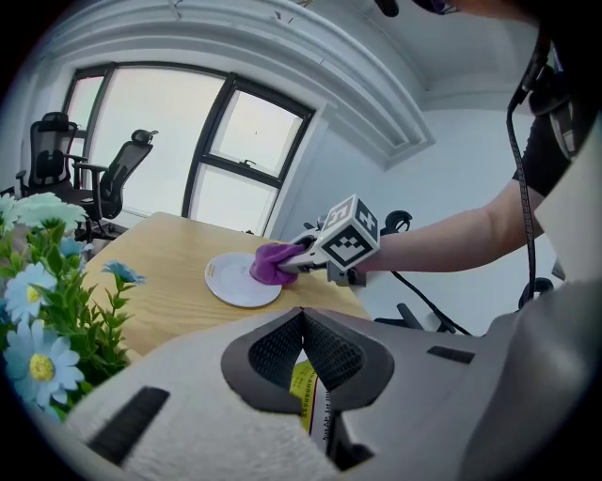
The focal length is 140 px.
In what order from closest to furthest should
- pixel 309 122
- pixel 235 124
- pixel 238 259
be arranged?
pixel 238 259 → pixel 235 124 → pixel 309 122

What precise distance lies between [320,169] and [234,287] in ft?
4.337

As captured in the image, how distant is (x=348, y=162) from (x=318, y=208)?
1.886ft

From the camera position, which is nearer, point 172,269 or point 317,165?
point 172,269

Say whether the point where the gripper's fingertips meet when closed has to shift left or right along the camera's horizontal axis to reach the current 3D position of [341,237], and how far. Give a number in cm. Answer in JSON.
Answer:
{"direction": "right", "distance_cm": 4.3}

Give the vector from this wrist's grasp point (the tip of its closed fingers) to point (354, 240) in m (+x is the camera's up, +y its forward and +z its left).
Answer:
(0.051, 0.067, -0.059)

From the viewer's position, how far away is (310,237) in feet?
0.936

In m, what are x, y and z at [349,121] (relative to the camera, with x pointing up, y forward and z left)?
(1.167, 1.147, -0.474)

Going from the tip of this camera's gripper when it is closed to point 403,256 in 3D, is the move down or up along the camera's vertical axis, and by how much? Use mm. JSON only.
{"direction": "up", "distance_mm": 25}

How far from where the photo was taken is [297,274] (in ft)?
0.976

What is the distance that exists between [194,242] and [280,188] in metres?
1.318

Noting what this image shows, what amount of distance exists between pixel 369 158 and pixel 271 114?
1144 mm

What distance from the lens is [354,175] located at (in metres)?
1.416

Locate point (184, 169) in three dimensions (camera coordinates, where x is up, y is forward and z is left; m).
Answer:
(0.699, 1.121, 1.190)

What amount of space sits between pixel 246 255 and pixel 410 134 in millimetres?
1911

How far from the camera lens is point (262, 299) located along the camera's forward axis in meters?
0.237

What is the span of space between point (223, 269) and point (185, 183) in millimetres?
1515

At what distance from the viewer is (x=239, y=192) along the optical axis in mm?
1435

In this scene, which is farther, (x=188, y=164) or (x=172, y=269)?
(x=188, y=164)

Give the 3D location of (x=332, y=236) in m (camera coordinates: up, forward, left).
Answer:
(0.002, 0.180, -0.039)

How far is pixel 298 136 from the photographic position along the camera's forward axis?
130.6 centimetres

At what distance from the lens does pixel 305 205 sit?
1391 millimetres

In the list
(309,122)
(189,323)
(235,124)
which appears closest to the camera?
(189,323)

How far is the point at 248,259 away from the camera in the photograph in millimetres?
321

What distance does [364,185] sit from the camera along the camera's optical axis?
151.1cm

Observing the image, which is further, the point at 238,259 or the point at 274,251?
the point at 238,259

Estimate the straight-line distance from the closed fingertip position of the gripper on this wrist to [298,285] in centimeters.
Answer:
22.5
